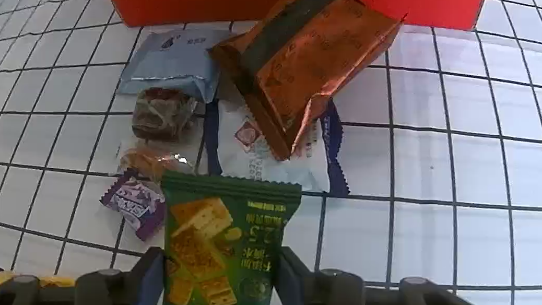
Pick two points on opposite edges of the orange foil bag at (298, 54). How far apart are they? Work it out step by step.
Actual span ≈ 5.6 cm
Opposite edges: (260, 19), (339, 90)
Span in pixels = sqrt((339 - 260)^2 + (90 - 19)^2) = 106 px
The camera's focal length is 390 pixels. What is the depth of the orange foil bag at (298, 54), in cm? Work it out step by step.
Distance from the camera = focal length * actual span / span in pixels = 390 * 5.6 / 106 = 20.6 cm
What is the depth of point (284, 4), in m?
0.195
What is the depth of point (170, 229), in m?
0.134
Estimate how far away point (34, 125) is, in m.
0.282
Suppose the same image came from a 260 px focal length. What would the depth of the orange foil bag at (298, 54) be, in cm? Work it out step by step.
Distance from the camera = focal length * actual span / span in pixels = 260 * 5.6 / 106 = 13.7 cm
